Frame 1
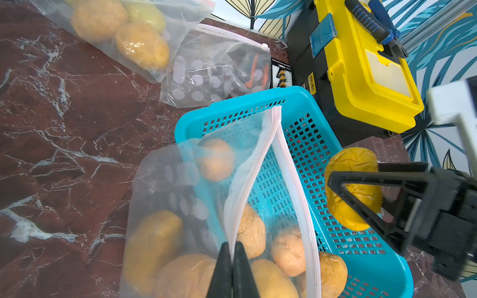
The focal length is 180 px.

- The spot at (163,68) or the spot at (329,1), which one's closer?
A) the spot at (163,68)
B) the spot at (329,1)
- A
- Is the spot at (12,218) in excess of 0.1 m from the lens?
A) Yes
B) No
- A
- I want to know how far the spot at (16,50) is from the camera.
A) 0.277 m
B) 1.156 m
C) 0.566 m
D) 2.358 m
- A
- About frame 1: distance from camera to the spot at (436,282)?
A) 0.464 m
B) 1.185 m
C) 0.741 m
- A
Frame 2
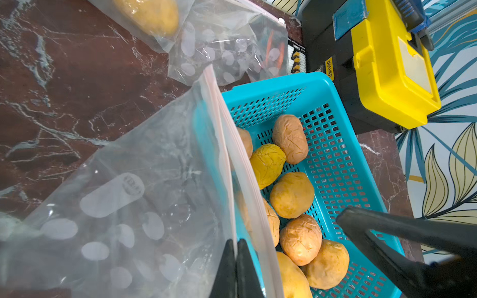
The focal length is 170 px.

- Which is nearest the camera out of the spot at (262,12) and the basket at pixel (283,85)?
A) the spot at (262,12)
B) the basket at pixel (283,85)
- B
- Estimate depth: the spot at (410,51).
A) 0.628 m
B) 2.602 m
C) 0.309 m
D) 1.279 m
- C
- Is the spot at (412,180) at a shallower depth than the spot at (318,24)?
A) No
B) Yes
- A
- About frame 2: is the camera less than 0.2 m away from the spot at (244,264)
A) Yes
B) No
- A
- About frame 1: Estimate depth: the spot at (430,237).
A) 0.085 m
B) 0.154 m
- B
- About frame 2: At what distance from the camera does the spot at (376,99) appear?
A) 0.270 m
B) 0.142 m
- A
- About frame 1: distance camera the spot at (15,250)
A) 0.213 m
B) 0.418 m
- A
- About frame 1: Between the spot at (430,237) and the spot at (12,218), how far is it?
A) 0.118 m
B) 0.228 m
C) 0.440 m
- C
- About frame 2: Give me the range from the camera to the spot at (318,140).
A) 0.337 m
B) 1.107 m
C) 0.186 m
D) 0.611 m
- A
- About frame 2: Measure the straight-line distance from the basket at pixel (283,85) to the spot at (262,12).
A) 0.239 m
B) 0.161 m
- A
